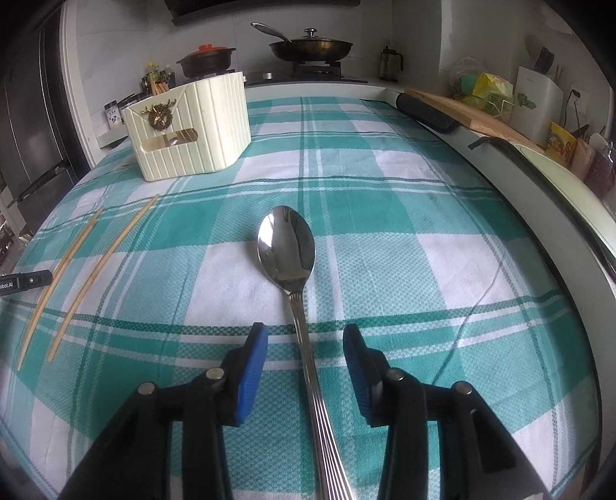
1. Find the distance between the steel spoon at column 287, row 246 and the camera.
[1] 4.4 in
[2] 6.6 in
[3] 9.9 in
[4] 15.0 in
[2]
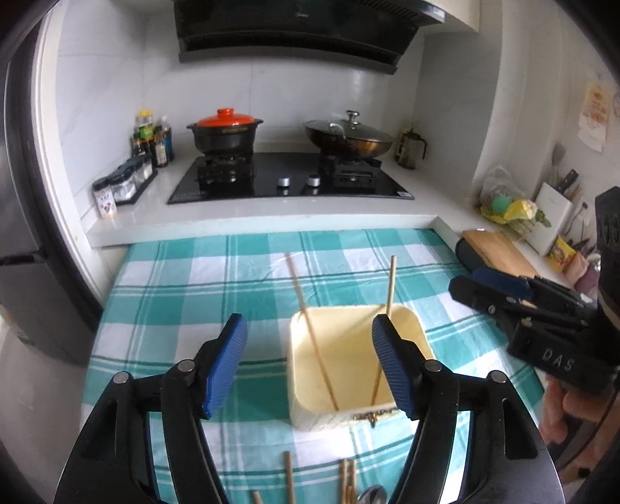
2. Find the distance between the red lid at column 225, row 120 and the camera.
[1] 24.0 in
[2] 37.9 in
[1]
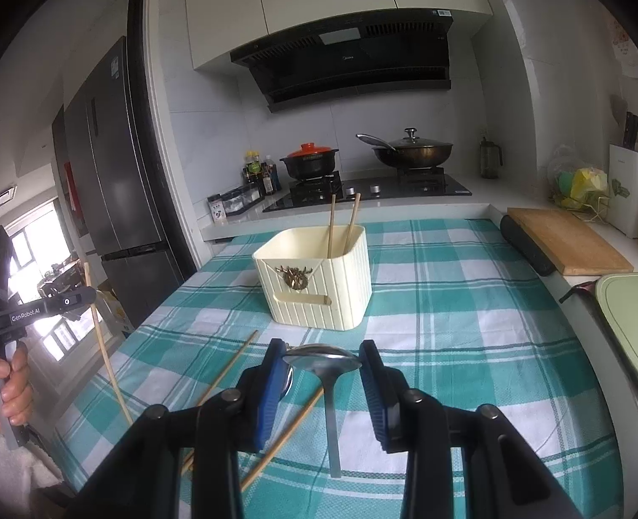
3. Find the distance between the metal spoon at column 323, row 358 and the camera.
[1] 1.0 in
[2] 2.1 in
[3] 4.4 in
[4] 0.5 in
[3]
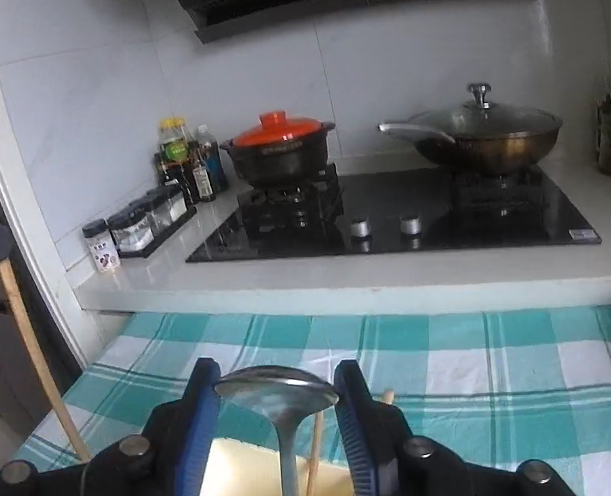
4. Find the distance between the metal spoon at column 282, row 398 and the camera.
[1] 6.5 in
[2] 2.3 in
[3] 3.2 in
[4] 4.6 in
[4]
